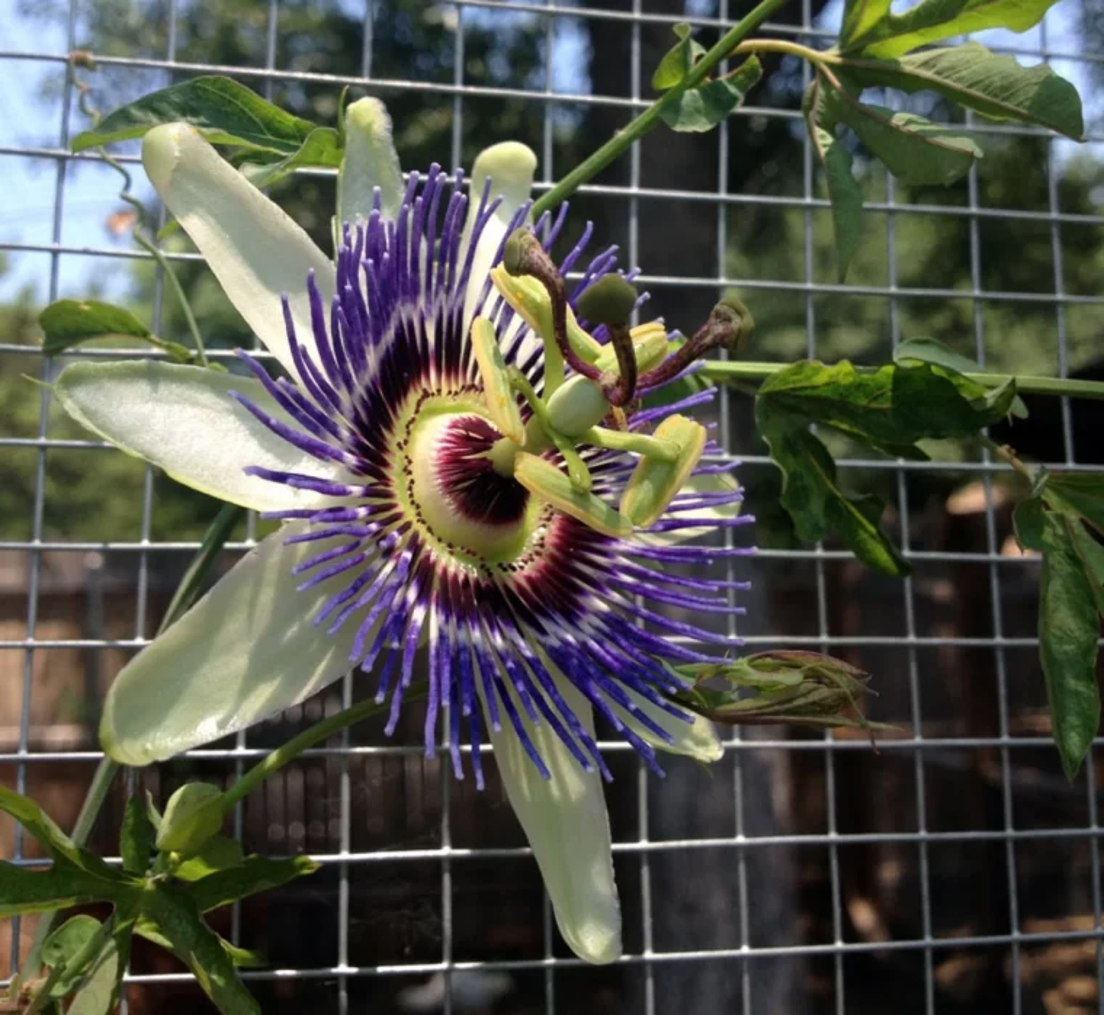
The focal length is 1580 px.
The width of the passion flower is 9 centimeters.
